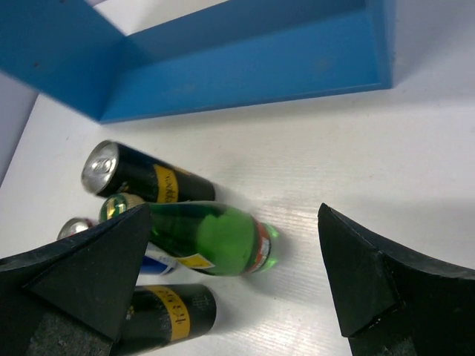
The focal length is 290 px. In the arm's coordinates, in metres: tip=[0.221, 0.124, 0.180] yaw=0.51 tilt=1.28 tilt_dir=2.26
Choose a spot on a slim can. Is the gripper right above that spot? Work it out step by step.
Slim can: pixel (167, 315)
Going straight down, the gripper lands at: (326, 248)
Error right in the picture ≈ -0.120 m
Error up in the picture ≈ -0.061 m
Picture right, in the arm's axes = (cos(yaw), sin(yaw)) = (cos(0.51), sin(0.51)) = (0.873, 0.488)
Picture up, in the arm's axes = (-sin(yaw), cos(yaw)) = (-0.488, 0.873)
Move = error right × picture right + error up × picture up = -0.120 × (0.873, 0.488) + (-0.061) × (-0.488, 0.873) = (-0.075, -0.112) m
Goal = tip + move = (0.221, 0.124) + (-0.075, -0.112) = (0.146, 0.012) m
Length of the move = √((-0.075)² + (-0.112)²) = 0.135 m
Lined up (within 0.02 m)? 0.135 ≥ 0.02, so no
